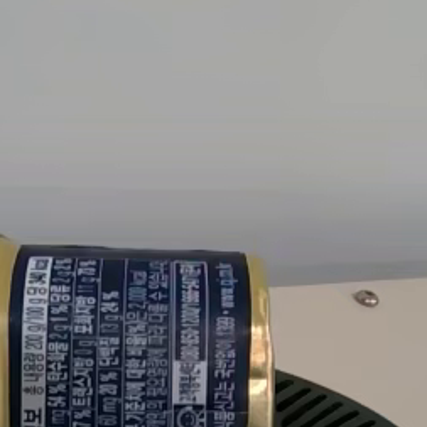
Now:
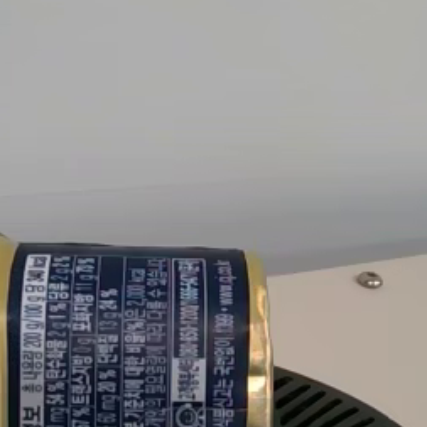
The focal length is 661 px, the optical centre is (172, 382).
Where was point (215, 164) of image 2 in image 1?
[231, 177]
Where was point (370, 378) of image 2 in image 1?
[364, 391]
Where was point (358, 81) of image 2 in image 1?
[371, 111]
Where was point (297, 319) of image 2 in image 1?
[299, 330]
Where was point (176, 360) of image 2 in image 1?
moved
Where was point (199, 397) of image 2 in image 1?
moved
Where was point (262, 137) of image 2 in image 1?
[278, 155]
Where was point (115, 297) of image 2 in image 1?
moved
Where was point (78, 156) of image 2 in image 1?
[105, 158]
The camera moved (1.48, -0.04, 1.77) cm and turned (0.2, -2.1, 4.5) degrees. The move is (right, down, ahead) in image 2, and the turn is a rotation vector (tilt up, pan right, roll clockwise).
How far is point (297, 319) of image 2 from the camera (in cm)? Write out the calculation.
In image 1: (299, 330)
Lens distortion: small
Corrected for the turn = (299, 330) rotated by (-0.2, 2.1, -4.5) degrees = (320, 321)
Shift in x = 320 - 297 = 23 px
Pixels from centre = 320 - 172 = 148 px
Depth = (focal length × move right - pixels from centre × move ahead) / shift = (661 × 1.48 - 148 × 1.77) / 23 = (978.28 - 261.96) / 23 = 716.32 / 23 = 31.1 cm
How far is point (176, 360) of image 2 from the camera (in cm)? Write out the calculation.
In image 1: it moved, so can't triangulate
Depth ≈ 10.0 cm
